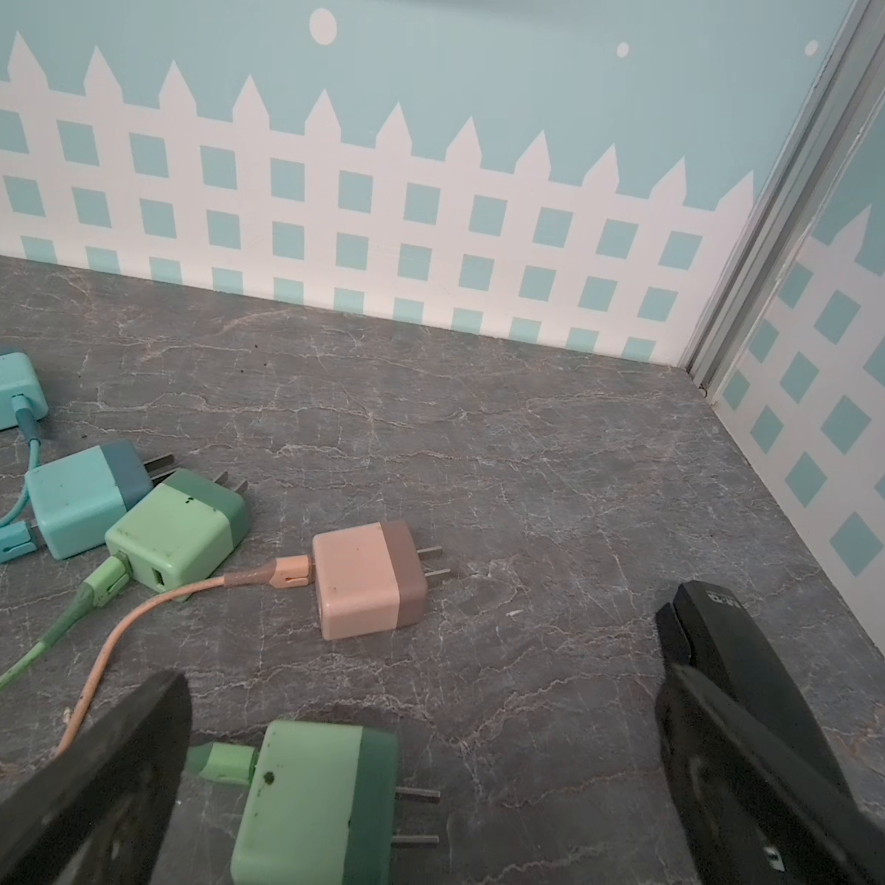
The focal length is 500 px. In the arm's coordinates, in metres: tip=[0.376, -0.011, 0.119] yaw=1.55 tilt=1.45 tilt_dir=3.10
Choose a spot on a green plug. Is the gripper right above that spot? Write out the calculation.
Green plug: pixel (316, 804)
Where the gripper would land: below the picture
Error right in the picture ~ -0.023 m
Error up in the picture ~ 0.017 m
Picture right, in the arm's axes = (cos(yaw), sin(yaw)) = (cos(1.55), sin(1.55)) = (0.021, 1.000)
Picture up, in the arm's axes = (-sin(yaw), cos(yaw)) = (-1.000, 0.021)
Move = error right * picture right + error up * picture up = -0.023 * (0.021, 1.000) + 0.017 * (-1.000, 0.021) = (-0.017, -0.023) m
Goal = tip + move = (0.376, -0.011) + (-0.017, -0.023) = (0.359, -0.034) m
Length of the move = sqrt((-0.017)**2 + (-0.023)**2) = 0.029 m
Lined up (within 0.02 m)? 0.029 >= 0.02, so no
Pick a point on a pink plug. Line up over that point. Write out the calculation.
Pink plug: pixel (370, 581)
Where the gripper would land: below the picture
Error right in the picture ~ -0.015 m
Error up in the picture ~ 0.092 m
Picture right, in the arm's axes = (cos(yaw), sin(yaw)) = (cos(1.55), sin(1.55)) = (0.021, 1.000)
Picture up, in the arm's axes = (-sin(yaw), cos(yaw)) = (-1.000, 0.021)
Move = error right * picture right + error up * picture up = -0.015 * (0.021, 1.000) + 0.092 * (-1.000, 0.021) = (-0.092, -0.013) m
Goal = tip + move = (0.376, -0.011) + (-0.092, -0.013) = (0.284, -0.024) m
Length of the move = sqrt((-0.092)**2 + (-0.013)**2) = 0.093 m
Already lined up (within 0.02 m)? 0.093 >= 0.02, so no
